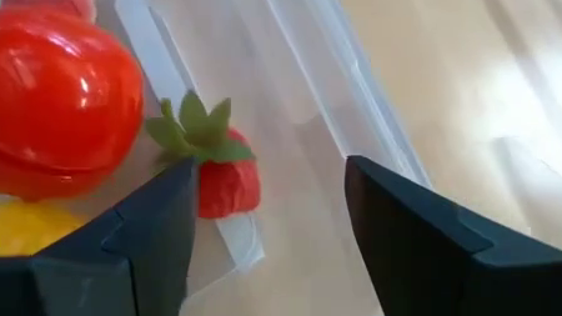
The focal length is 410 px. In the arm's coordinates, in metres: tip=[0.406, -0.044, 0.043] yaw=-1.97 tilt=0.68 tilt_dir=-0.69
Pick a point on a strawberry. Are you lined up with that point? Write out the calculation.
Strawberry: at (224, 177)
Spot straight below the gripper: (245, 184)
Gap right in the picture ≈ -0.007 m
Gap up in the picture ≈ 0.002 m
Picture right, in the arm's axes = (cos(yaw), sin(yaw)) = (cos(-1.97), sin(-1.97)) = (-0.389, -0.921)
Picture up, in the arm's axes = (-sin(yaw), cos(yaw)) = (0.921, -0.389)
Move = gap right · picture right + gap up · picture up = -0.007 · (-0.389, -0.921) + 0.002 · (0.921, -0.389) = (0.005, 0.006) m
Target = tip + move = (0.406, -0.044) + (0.005, 0.006) = (0.411, -0.038) m
Length of the move = √(0.005² + 0.006²) = 0.008 m
Lined up (within 0.02 m)? 0.008 < 0.02, so yes
